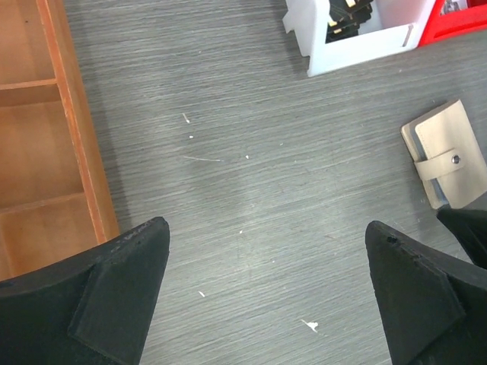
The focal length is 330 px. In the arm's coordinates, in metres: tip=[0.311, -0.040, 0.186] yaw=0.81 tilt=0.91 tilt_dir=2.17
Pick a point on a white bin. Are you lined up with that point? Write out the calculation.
White bin: pixel (389, 36)
Spot straight below the gripper: (223, 204)
Gap right in the image: about 0.150 m
Gap up in the image: about 0.158 m
Image right, in the arm's axes = (cos(yaw), sin(yaw)) = (cos(0.81), sin(0.81)) = (0.689, 0.724)
Image up, in the arm's axes = (-sin(yaw), cos(yaw)) = (-0.724, 0.689)
Move = gap right * image right + gap up * image up = 0.150 * (0.689, 0.724) + 0.158 * (-0.724, 0.689) = (-0.011, 0.217) m
Target = tip + move = (0.311, -0.040) + (-0.011, 0.217) = (0.300, 0.177) m
Length of the move = sqrt((-0.011)^2 + 0.217^2) = 0.217 m
Lined up (within 0.02 m)? 0.217 >= 0.02, so no
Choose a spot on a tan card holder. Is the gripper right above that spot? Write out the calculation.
Tan card holder: pixel (438, 134)
Spot straight below the gripper: (223, 204)
Gap right in the image: about 0.223 m
Gap up in the image: about 0.070 m
Image right, in the arm's axes = (cos(yaw), sin(yaw)) = (cos(0.81), sin(0.81)) = (0.689, 0.724)
Image up, in the arm's axes = (-sin(yaw), cos(yaw)) = (-0.724, 0.689)
Move = gap right * image right + gap up * image up = 0.223 * (0.689, 0.724) + 0.070 * (-0.724, 0.689) = (0.103, 0.210) m
Target = tip + move = (0.311, -0.040) + (0.103, 0.210) = (0.414, 0.170) m
Length of the move = sqrt(0.103^2 + 0.210^2) = 0.234 m
Lined up (within 0.02 m)? 0.234 >= 0.02, so no
